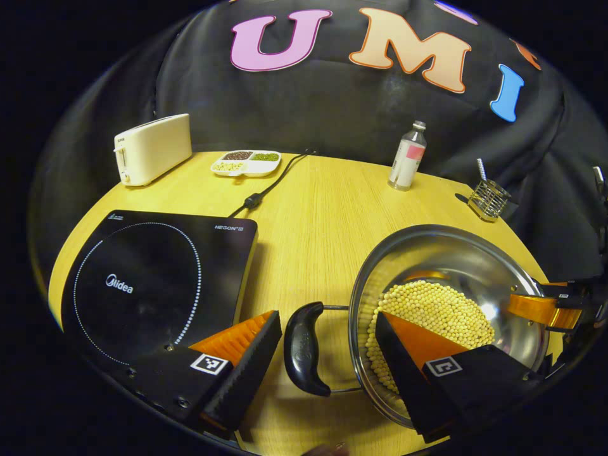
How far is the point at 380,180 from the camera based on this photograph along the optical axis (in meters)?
0.461

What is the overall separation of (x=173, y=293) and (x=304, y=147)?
553 millimetres

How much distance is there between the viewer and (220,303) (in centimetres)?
14.1

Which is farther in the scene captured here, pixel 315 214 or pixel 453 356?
pixel 315 214

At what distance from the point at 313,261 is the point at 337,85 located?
20.22 inches

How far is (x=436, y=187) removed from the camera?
18.67 inches

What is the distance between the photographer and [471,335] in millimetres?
138

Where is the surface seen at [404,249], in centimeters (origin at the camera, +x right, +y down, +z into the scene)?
(10.0, 2.4, 18.5)

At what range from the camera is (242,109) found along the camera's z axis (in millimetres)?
502

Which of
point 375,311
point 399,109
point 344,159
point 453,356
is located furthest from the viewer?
point 344,159

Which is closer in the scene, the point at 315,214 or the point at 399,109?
the point at 315,214

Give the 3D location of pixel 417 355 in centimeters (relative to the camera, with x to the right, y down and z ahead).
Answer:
(5.7, 7.7, 7.4)

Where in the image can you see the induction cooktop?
(159, 278)

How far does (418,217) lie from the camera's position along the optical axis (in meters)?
0.345

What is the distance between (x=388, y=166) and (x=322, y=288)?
1.678 feet

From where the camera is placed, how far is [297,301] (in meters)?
0.201

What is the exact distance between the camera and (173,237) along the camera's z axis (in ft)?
0.628

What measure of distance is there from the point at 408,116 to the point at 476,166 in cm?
32.5
